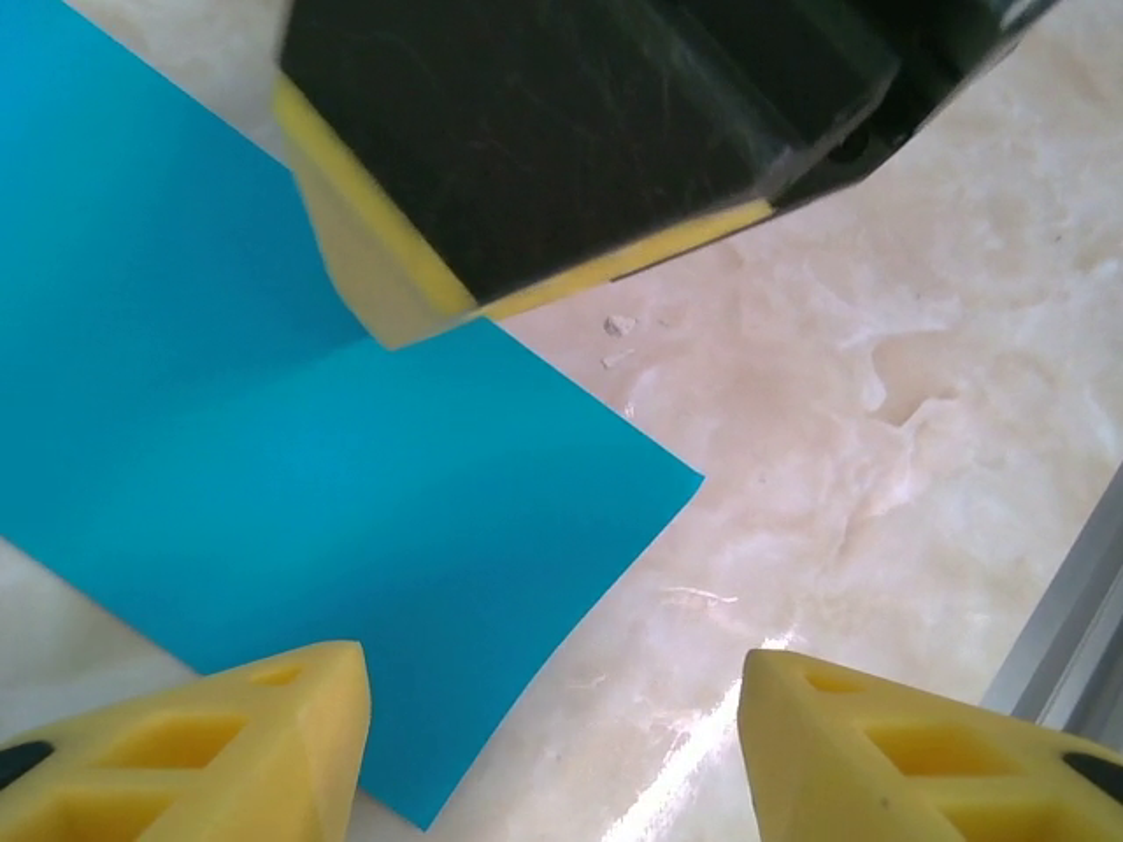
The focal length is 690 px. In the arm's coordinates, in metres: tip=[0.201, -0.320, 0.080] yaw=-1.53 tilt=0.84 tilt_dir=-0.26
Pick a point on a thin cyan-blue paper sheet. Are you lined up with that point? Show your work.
Thin cyan-blue paper sheet: at (264, 483)
Spot straight below the gripper: (459, 675)
Offset right in the image ≈ -0.046 m
Offset up in the image ≈ 0.041 m
Image right, in the arm's axes = (cos(yaw), sin(yaw)) = (cos(-1.53), sin(-1.53)) = (0.041, -0.999)
Image up, in the arm's axes = (-sin(yaw), cos(yaw)) = (0.999, 0.041)
Move = offset right · image right + offset up · image up = -0.046 · (0.041, -0.999) + 0.041 · (0.999, 0.041) = (0.039, 0.048) m
New position = tip + move = (0.201, -0.320) + (0.039, 0.048) = (0.240, -0.272) m
Length of the move = √(0.039² + 0.048²) = 0.062 m
Lined up (within 0.02 m)? 0.062 ≥ 0.02, so no
